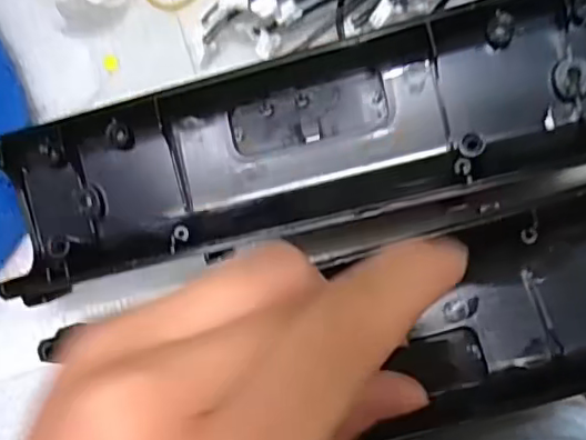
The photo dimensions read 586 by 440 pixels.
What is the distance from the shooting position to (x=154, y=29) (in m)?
0.275

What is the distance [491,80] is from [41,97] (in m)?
0.182

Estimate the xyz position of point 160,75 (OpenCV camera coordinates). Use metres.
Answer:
(-0.056, -0.061, 0.274)

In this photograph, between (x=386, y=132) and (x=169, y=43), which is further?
(x=169, y=43)

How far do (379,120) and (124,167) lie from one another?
102 millimetres

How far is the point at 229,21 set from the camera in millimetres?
265

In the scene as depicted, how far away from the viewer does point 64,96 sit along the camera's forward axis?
0.897 ft

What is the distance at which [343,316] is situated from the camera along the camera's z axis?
4.60 inches

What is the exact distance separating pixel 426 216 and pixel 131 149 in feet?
0.392

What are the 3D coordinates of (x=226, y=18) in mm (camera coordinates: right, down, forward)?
(-27, -81, 265)

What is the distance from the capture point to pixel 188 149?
254 mm

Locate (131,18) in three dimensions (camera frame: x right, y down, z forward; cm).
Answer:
(-6.9, -8.5, 27.6)

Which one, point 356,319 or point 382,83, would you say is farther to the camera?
point 382,83

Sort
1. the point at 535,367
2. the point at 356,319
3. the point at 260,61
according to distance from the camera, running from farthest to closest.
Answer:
1. the point at 260,61
2. the point at 535,367
3. the point at 356,319

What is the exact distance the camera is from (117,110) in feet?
0.834

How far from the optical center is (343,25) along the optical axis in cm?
25.7

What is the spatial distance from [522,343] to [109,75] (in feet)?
0.650

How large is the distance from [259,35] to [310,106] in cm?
3.5

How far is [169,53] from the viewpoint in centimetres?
27.4

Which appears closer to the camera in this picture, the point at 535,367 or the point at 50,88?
the point at 535,367

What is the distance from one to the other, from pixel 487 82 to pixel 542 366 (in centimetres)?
10.6

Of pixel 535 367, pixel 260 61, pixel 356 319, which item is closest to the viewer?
pixel 356 319

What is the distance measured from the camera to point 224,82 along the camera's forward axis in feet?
0.857
